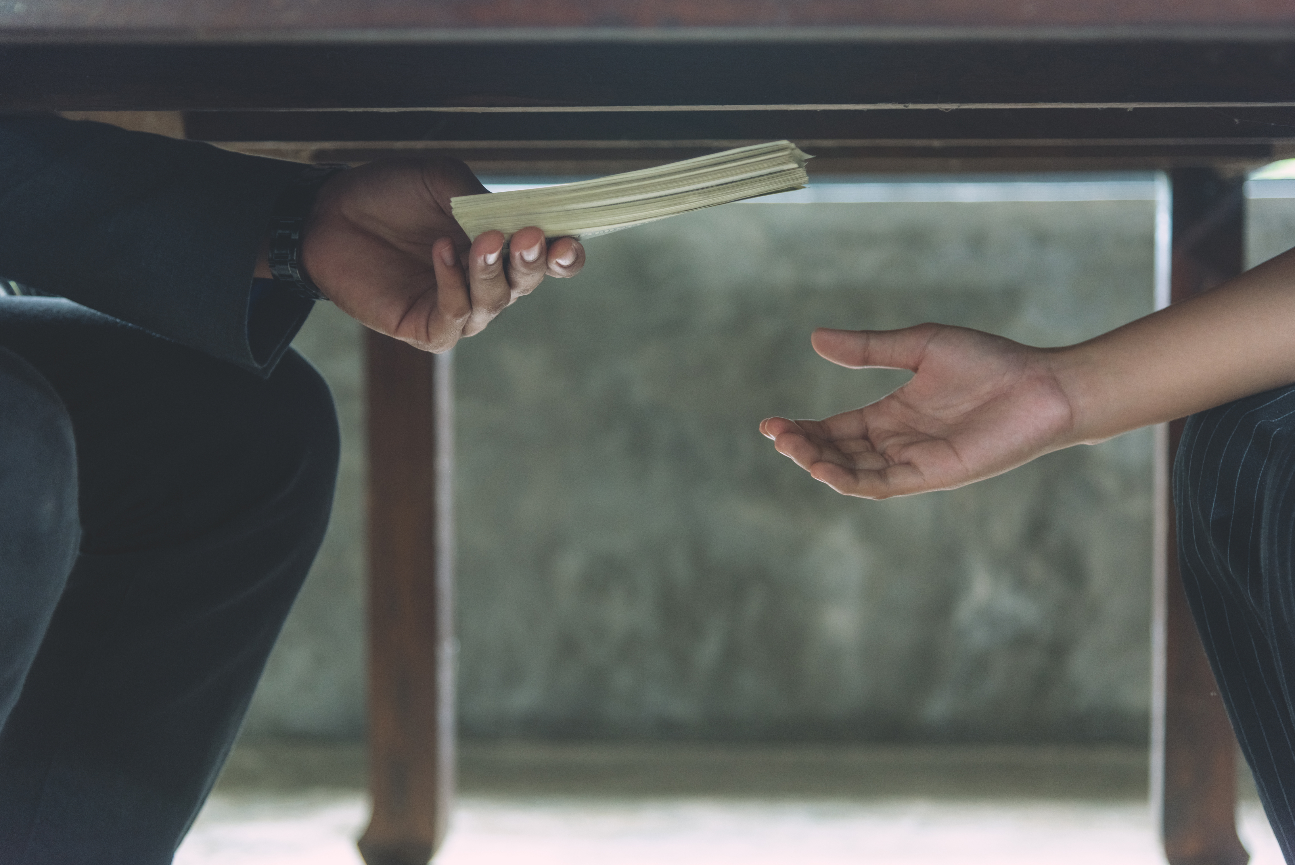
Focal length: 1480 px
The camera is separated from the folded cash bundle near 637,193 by 0.641 metres.
